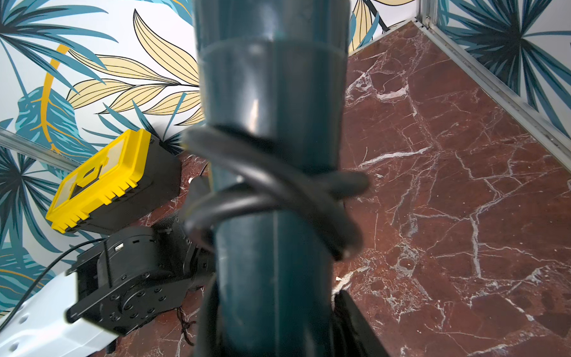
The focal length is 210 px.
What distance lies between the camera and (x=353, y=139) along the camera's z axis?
1.567 feet

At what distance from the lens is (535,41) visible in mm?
339

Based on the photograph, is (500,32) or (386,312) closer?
(386,312)

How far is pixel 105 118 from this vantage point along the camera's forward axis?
2.219 ft

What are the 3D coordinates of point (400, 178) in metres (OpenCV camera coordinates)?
(0.214, -0.001, 0.396)

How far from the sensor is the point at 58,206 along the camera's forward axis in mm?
625

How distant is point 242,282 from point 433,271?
0.357 meters

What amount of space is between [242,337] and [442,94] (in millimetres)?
529

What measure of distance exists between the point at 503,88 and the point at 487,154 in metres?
0.186

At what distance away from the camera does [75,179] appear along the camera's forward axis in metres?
0.652

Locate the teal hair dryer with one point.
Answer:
(271,123)

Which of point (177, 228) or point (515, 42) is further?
point (515, 42)

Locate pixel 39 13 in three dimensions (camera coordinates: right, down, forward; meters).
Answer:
(-0.534, -0.333, 0.469)

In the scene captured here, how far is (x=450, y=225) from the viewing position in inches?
13.04

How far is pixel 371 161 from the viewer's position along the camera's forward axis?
1.431 ft

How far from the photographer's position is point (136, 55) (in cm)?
55.8

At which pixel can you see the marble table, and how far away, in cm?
[449,188], 35.3 cm

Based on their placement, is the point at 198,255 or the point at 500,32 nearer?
the point at 198,255

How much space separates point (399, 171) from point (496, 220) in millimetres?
148
